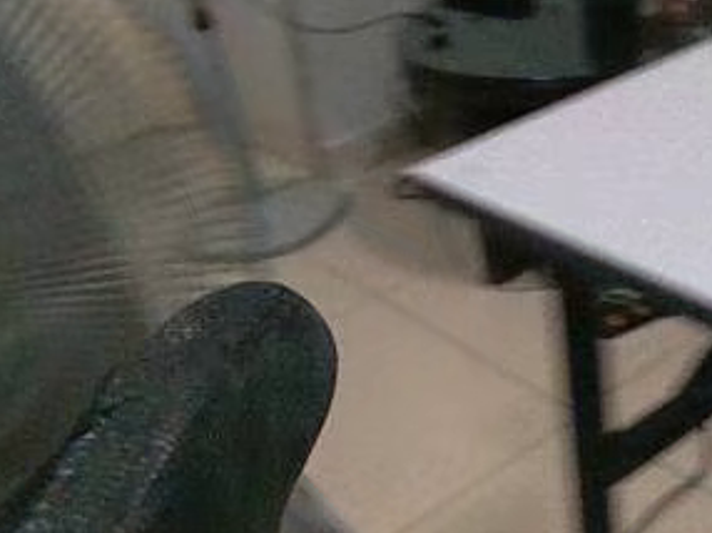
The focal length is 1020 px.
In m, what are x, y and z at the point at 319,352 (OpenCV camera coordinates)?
(-0.003, 0.009, 0.102)

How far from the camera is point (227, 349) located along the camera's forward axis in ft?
0.27

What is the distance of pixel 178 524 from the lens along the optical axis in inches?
2.69

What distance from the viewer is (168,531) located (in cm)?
6.7

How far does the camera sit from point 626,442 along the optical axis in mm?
627

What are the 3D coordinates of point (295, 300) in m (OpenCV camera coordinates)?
(-0.006, 0.003, 0.102)

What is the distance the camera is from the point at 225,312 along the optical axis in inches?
3.59

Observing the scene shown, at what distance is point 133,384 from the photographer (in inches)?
3.09

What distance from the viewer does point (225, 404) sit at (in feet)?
0.25

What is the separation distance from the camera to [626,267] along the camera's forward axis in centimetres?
44.5

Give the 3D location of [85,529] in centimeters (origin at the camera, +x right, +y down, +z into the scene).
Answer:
(-1.6, 1.6, 6.4)

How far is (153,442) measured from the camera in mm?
70
